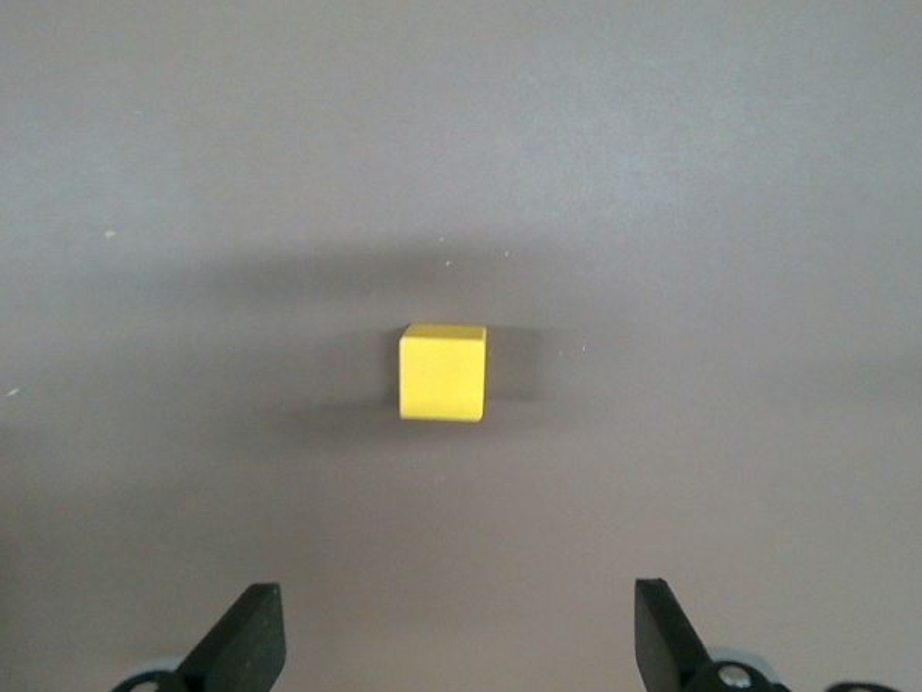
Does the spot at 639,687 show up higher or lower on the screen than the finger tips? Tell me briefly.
In the photo, the spot at 639,687 appears lower than the finger tips.
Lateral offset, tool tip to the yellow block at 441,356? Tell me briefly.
Around 0.022 meters left.
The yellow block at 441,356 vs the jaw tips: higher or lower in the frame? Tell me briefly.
In the frame, the yellow block at 441,356 appears higher than the jaw tips.
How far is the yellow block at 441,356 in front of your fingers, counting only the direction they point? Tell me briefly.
Approximately 0.205 meters.
